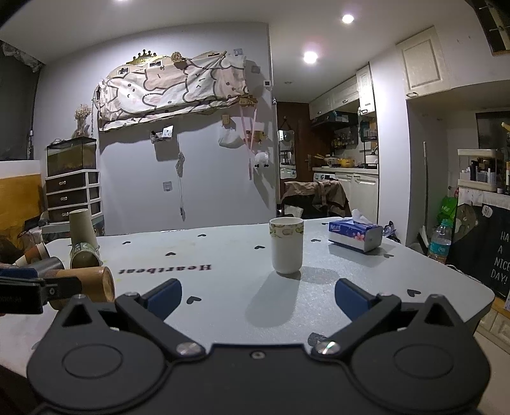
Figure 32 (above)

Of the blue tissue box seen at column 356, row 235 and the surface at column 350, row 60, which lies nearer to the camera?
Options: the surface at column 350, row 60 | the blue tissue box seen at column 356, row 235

the blue tissue box seen at column 356, row 235

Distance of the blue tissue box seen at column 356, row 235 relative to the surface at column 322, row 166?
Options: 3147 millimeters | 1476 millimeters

3147 millimeters

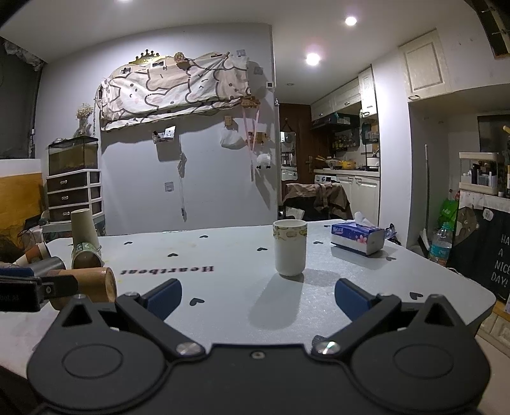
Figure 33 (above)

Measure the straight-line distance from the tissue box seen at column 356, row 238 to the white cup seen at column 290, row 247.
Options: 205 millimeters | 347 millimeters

205 millimeters

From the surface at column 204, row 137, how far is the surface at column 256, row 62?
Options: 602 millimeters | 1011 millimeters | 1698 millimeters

602 millimeters

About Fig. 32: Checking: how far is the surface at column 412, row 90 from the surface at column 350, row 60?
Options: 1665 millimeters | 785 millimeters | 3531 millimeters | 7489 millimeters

785 millimeters

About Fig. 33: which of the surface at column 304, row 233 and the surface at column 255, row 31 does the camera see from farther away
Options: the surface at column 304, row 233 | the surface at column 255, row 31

the surface at column 255, row 31

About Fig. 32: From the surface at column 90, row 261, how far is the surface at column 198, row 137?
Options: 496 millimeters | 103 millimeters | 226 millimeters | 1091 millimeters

1091 millimeters

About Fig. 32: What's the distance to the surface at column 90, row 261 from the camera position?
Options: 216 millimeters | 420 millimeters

420 millimeters

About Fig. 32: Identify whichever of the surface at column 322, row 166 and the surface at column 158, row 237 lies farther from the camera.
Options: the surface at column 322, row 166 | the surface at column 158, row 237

the surface at column 322, row 166

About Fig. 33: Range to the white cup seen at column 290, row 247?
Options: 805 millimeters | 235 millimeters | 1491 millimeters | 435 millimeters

435 millimeters

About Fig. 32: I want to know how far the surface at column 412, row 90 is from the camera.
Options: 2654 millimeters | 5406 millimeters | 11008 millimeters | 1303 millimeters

1303 millimeters

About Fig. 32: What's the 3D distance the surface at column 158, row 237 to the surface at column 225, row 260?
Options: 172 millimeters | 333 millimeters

333 millimeters

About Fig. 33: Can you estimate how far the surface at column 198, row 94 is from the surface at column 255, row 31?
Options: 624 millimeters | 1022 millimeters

624 millimeters

